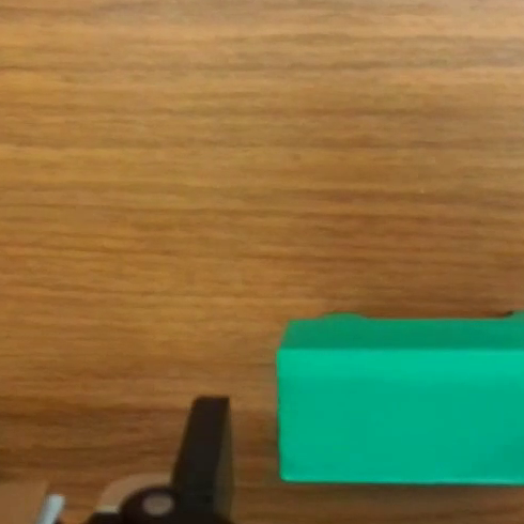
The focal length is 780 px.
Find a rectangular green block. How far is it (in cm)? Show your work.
Location: (422, 401)
Endpoints: (428, 320), (428, 483)
Span in the image = 483 - 320 = 163 px
Actual span ~ 3.9 cm
Distance = focal length * actual span / span in the image = 780 * 3.9 / 163 = 18.7 cm
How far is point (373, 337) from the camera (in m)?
0.183
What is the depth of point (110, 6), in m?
0.209
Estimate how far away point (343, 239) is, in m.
0.219
